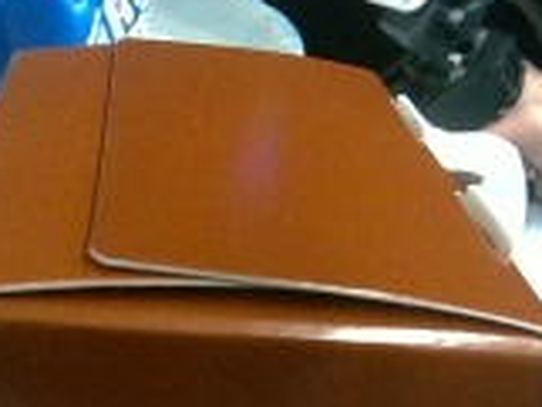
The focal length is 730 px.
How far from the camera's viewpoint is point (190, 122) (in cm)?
9.1

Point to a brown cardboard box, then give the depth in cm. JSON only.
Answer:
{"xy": [233, 351], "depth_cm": 6.3}

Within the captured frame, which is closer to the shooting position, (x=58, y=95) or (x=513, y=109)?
(x=58, y=95)

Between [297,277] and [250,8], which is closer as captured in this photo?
[297,277]

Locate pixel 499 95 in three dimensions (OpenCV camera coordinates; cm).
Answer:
(12.1, -5.8, 44.2)

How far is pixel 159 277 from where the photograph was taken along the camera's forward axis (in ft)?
0.208

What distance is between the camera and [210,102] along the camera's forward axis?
9.8 centimetres

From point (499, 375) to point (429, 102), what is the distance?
38.3cm

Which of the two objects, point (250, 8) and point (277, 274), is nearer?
point (277, 274)

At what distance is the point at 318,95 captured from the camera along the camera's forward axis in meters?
0.108

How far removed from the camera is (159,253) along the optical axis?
6.5cm

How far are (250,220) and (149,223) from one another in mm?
10

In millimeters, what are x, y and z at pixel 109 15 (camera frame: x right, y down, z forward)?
(-71, -83, 320)

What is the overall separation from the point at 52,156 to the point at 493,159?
36.2 cm

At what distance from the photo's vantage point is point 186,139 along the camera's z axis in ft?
0.285

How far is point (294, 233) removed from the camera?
0.241ft

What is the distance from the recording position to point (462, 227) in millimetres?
83
